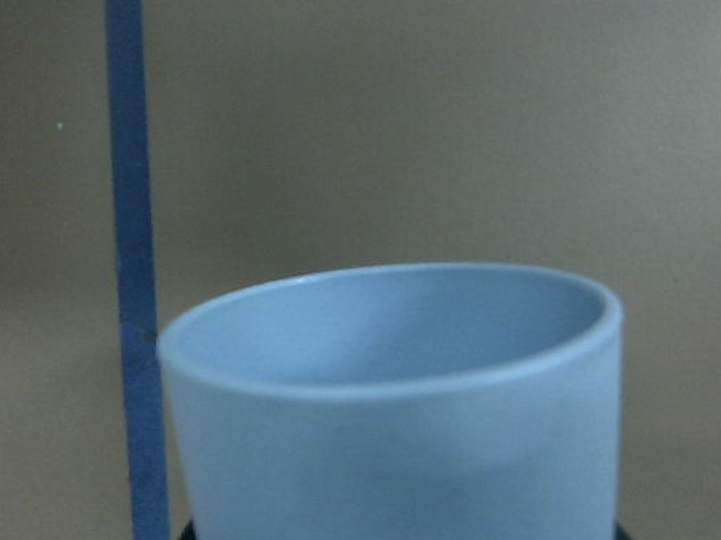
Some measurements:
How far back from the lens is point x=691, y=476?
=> 20.1 centimeters
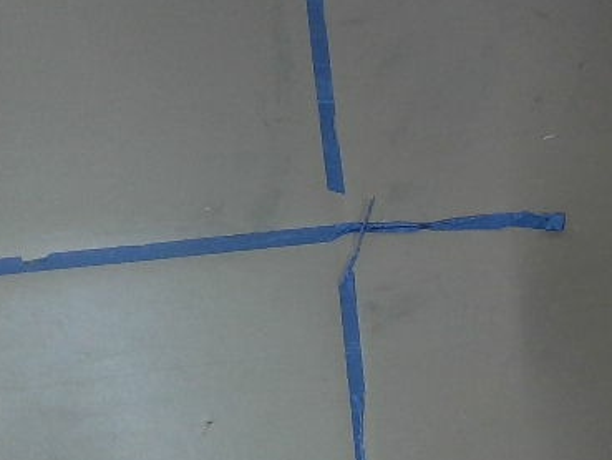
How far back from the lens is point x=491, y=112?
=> 45.1 centimeters
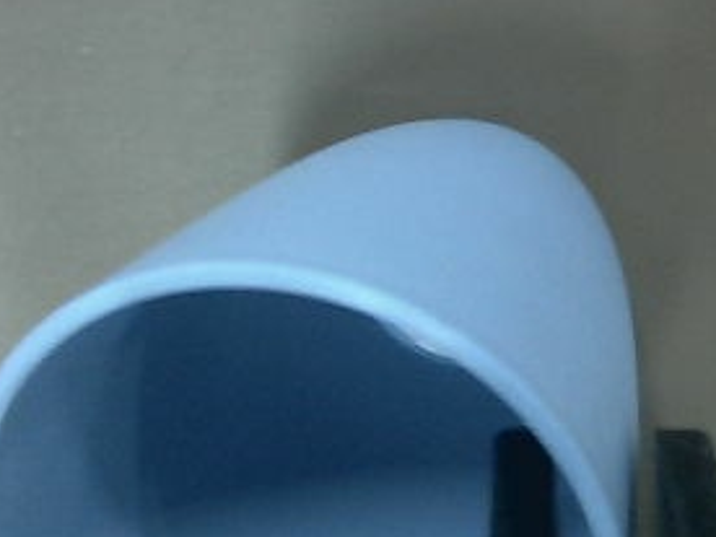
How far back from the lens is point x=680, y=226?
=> 23.3 centimeters
